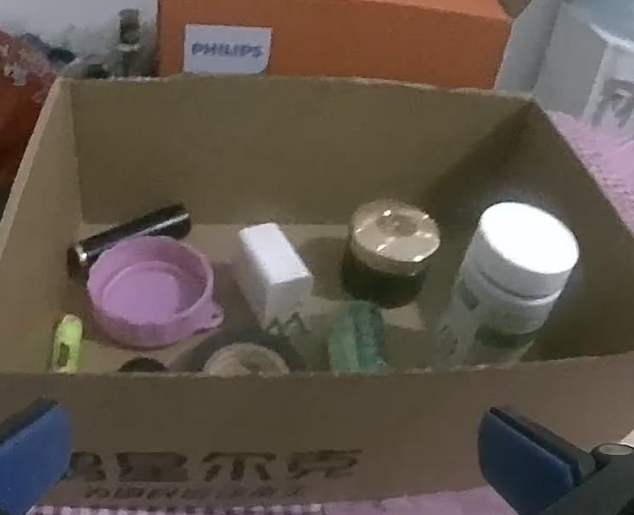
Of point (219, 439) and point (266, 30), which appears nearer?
point (219, 439)

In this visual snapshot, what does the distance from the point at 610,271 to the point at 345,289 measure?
0.531 feet

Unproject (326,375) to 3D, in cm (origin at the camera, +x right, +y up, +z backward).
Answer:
(0.3, -4.0, -21.2)

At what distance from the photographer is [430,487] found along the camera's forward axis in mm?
294

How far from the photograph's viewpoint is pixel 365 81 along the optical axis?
0.38 meters

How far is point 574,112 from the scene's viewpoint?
4.655ft

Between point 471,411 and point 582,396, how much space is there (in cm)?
5.3

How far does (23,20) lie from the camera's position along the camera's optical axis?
51.30 inches

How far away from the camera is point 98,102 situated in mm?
354

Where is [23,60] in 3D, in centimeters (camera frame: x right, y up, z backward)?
(-52.3, 35.6, -102.1)

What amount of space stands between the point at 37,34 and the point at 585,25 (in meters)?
1.28

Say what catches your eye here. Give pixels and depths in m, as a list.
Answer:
- pink lid (155, 297): 0.356 m
- black tube (129, 236): 0.374 m
- white block (274, 266): 0.341 m
- open cardboard box (288, 424): 0.232 m
- gold-lidded jar (393, 244): 0.370 m
- white-capped bottle (516, 279): 0.276 m

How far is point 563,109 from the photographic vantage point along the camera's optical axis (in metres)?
1.46

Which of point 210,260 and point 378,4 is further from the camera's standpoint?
point 378,4

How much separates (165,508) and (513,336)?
7.24 inches

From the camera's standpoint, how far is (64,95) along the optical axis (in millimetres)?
339

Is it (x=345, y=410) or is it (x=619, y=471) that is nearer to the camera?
(x=619, y=471)

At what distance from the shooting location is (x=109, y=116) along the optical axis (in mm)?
361
